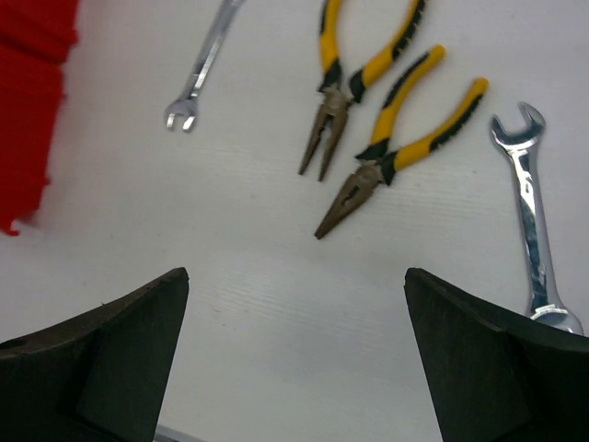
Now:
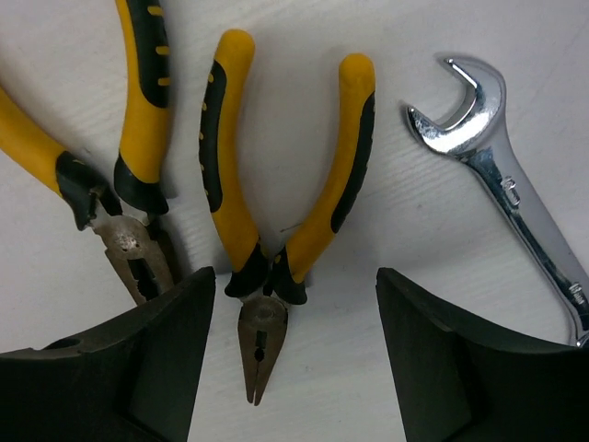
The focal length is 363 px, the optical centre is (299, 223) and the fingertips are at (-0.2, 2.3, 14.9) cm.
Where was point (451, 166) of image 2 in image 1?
[502, 157]
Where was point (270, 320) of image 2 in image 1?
[366, 183]
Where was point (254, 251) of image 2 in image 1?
[384, 140]
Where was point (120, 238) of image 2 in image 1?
[332, 102]
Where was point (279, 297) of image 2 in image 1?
[380, 171]
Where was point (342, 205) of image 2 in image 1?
[440, 138]
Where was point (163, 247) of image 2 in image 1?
[344, 118]
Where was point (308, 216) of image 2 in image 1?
[418, 141]
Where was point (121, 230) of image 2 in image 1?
[336, 98]
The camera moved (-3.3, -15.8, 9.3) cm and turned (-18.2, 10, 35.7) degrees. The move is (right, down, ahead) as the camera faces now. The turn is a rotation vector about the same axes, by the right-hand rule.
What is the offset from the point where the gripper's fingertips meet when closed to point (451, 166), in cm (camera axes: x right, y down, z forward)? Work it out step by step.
Match in image 1: (502, 157)
Lens distortion: small
Corrected for the turn = (502, 157) rotated by (18.2, -10, -35.7) degrees = (336, -61)
Disparity in y = -61 − 166 = -227 px
Pixels from centre = -61 − 223 = -284 px
Depth = (focal length × move down − pixels from centre × move ahead) / disparity = (363 × (-15.8) − (-284) × 9.3) / (-227) = (-5735.4 − (-2641.2)) / (-227) = -3094.2 / (-227) = 13.6 cm
Right of the camera = (x − centre x) × depth / focal length = (451 − 299) × 13.6 / 363 = 5.7 cm
Down from the camera = (y − centre y) × depth / focal length = (166 − 223) × 13.6 / 363 = -2.1 cm
From the fingertips = (right, down, depth) − fingertips = (5.7, -2.1, 13.6) − (-0.2, 2.3, 14.9) = (5.9, -4.4, -1.3) cm
Is that point where the fingertips would close? no
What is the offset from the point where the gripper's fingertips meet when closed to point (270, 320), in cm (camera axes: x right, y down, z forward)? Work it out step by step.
Match in image 1: (366, 183)
Lens distortion: small
Corrected for the turn = (366, 183) rotated by (18.2, -10, -35.7) degrees = (233, 50)
Disparity in y = 50 − 320 = -270 px
Pixels from centre = 50 − 223 = -173 px
Depth = (focal length × move down − pixels from centre × move ahead) / disparity = (363 × (-15.8) − (-173) × 9.3) / (-270) = (-5735.4 − (-1608.9)) / (-270) = -4126.5 / (-270) = 15.3 cm
Right of the camera = (x − centre x) × depth / focal length = (270 − 299) × 15.3 / 363 = -1.2 cm
Down from the camera = (y − centre y) × depth / focal length = (320 − 223) × 15.3 / 363 = 4.1 cm
From the fingertips = (right, down, depth) − fingertips = (-1.2, 4.1, 15.3) − (-0.2, 2.3, 14.9) = (-1.0, 1.8, 0.4) cm
Is that point where the fingertips would close? maybe
